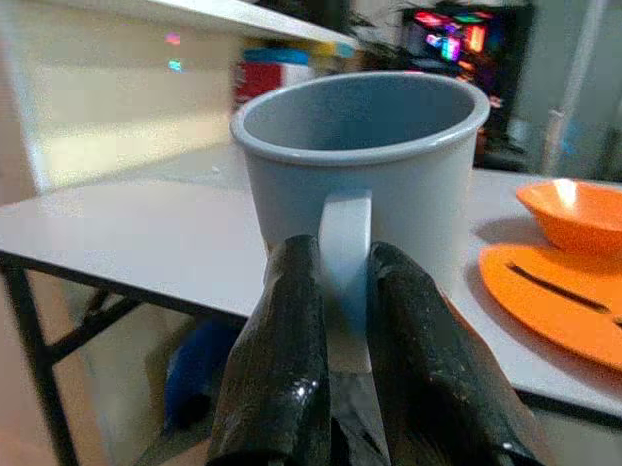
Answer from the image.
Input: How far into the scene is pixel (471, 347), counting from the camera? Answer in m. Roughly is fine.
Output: Roughly 0.06 m.
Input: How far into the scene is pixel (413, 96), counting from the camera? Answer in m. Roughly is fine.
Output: Roughly 0.15 m.
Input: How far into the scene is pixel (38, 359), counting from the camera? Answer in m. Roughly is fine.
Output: Roughly 0.58 m.
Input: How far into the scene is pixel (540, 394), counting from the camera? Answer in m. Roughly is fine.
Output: Roughly 0.26 m.
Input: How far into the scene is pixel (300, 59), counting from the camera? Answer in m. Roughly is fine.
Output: Roughly 1.02 m.
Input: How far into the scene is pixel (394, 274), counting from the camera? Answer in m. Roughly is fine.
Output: Roughly 0.08 m.
